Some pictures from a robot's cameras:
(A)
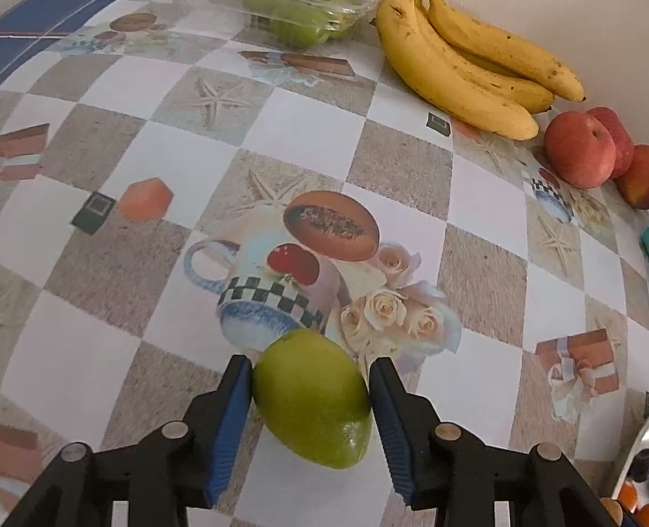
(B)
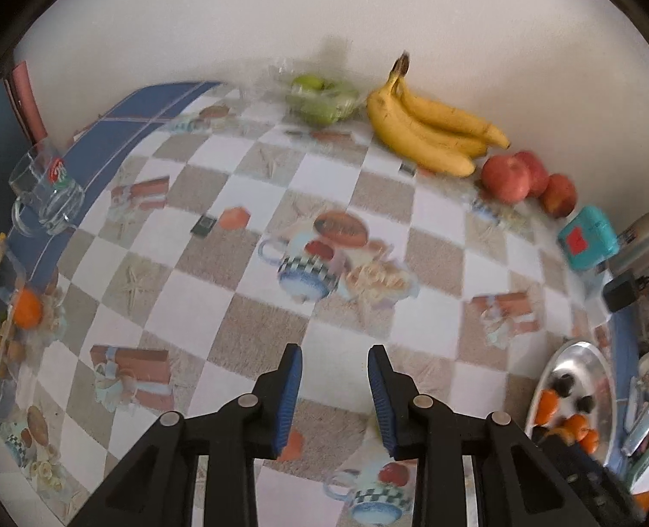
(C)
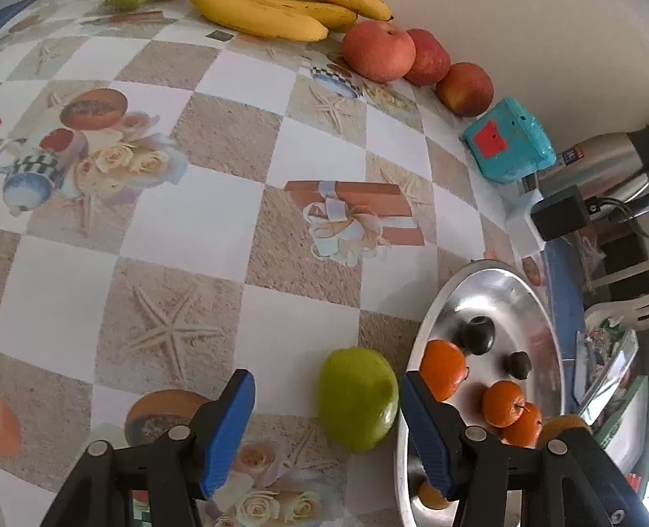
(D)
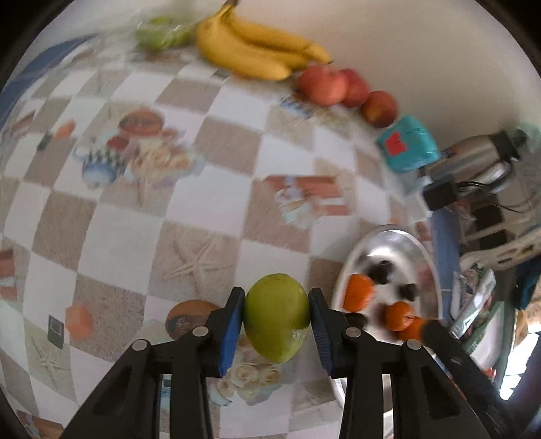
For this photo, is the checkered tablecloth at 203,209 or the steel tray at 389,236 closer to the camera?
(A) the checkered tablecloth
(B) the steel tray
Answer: A
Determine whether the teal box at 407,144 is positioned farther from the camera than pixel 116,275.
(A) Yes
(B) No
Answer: A
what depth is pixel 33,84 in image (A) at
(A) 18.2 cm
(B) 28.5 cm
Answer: A
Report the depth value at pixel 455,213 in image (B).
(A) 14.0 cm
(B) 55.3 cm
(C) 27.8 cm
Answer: C
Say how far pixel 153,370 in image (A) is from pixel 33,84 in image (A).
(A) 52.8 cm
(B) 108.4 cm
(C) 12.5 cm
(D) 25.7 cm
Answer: D
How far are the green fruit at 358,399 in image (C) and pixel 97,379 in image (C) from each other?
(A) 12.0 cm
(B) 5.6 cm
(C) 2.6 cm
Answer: A
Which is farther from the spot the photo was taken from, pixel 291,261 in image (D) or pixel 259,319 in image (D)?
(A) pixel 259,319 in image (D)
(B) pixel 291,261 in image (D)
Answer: B
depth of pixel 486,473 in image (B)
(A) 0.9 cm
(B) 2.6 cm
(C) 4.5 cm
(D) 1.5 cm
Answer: C
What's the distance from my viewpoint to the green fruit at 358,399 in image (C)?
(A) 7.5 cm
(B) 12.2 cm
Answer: B
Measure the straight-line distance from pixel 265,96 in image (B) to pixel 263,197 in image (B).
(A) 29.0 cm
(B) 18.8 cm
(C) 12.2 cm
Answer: B
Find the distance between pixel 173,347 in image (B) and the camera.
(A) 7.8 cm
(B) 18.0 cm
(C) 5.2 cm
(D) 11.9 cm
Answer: B
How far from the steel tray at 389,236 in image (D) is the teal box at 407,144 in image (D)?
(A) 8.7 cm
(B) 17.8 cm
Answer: B
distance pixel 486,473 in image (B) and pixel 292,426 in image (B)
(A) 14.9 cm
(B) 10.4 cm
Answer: A
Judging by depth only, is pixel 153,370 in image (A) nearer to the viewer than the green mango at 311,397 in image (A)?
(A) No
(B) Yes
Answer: A
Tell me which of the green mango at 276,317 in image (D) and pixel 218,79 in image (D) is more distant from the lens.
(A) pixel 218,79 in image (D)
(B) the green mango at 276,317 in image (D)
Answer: A
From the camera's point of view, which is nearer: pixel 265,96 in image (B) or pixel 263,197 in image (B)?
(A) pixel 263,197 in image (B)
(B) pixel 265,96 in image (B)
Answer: A
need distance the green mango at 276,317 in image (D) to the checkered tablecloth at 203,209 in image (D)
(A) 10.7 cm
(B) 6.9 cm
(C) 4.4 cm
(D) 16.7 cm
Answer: A
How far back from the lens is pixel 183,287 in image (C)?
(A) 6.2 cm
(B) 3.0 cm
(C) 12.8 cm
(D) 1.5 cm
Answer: C
